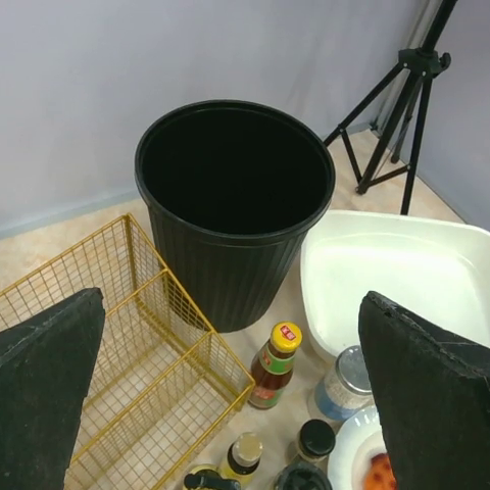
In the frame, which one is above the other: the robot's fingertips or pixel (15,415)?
The robot's fingertips appear above pixel (15,415) in the frame.
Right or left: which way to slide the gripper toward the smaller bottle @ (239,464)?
Confirmed: right.
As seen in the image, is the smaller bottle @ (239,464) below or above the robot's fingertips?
The smaller bottle @ (239,464) appears below the robot's fingertips in the image.
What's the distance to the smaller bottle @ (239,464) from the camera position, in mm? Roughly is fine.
It's about 458 millimeters away.
